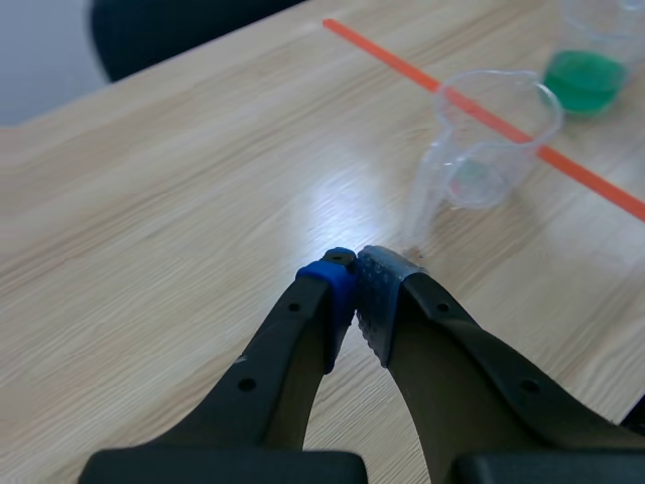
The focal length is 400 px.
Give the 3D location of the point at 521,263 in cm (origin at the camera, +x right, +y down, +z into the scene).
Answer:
(15.8, 1.1, 31.9)

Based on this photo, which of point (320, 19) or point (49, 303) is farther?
point (320, 19)

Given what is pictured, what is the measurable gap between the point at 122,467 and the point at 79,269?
0.349 meters

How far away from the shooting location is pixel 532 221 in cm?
34.1

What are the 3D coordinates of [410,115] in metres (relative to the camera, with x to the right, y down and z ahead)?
(0.092, -0.146, 0.427)

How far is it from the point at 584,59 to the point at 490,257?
22.5 cm

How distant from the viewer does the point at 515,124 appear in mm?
409

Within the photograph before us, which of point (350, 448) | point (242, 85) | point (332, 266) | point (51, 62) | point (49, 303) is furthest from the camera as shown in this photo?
point (51, 62)

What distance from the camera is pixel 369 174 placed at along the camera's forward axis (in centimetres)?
38.1

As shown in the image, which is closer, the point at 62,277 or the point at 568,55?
the point at 62,277

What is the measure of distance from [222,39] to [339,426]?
50.7 centimetres

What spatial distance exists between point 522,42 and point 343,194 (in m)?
0.336

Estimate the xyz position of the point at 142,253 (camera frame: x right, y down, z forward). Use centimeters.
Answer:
(-15.9, 0.3, 34.3)

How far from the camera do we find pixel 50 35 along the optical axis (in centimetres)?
50.8

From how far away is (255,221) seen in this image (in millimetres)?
356

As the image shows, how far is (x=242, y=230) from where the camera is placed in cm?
35.1

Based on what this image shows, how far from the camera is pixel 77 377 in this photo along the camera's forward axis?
0.932 ft

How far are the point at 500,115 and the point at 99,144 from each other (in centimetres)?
42.6

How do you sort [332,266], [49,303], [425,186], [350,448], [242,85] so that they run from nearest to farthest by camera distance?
[332,266] → [350,448] → [425,186] → [49,303] → [242,85]

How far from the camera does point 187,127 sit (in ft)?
1.425

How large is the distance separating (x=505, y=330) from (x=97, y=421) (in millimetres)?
294

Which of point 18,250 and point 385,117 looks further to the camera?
point 385,117

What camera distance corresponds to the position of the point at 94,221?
14.37 inches
